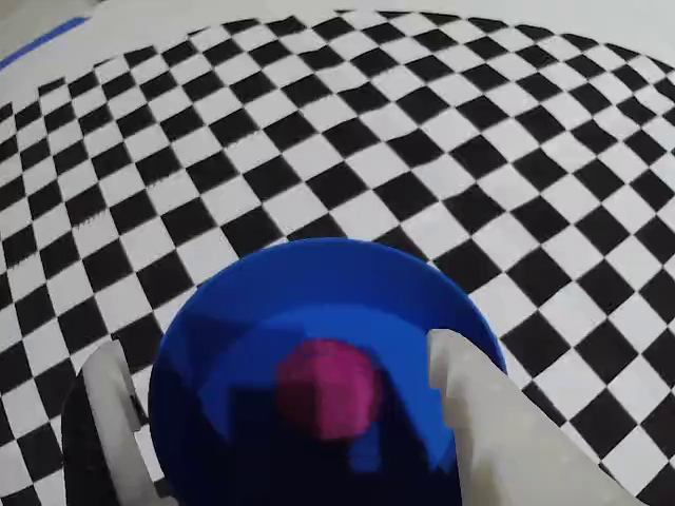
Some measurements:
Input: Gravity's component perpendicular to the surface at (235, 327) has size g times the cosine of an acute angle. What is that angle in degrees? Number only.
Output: 87
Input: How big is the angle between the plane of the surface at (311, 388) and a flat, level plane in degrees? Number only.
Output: 20
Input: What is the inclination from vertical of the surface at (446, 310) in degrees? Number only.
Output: 4
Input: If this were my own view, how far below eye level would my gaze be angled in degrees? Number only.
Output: 56
